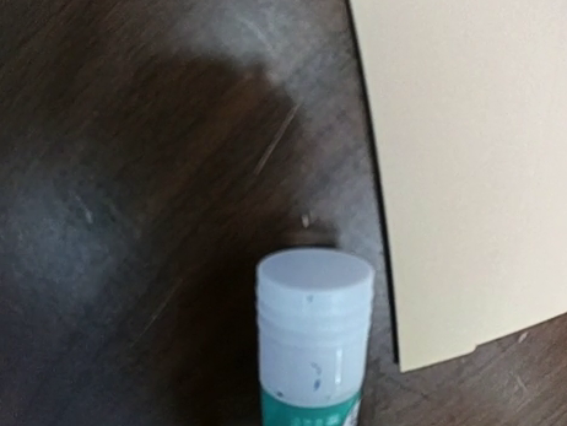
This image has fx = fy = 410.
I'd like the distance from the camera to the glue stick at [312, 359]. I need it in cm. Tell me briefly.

Relative to the camera, the glue stick at [312, 359] sits at a depth of 6 cm.

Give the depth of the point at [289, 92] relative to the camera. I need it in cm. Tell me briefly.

In this image, the depth of the point at [289, 92] is roughly 7 cm.

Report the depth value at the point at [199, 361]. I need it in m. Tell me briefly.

Looking through the camera, the point at [199, 361] is about 0.08 m away.

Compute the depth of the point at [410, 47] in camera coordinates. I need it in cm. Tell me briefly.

The camera sees the point at [410, 47] at a depth of 7 cm.

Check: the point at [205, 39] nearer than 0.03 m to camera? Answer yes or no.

no

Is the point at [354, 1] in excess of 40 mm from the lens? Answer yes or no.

yes

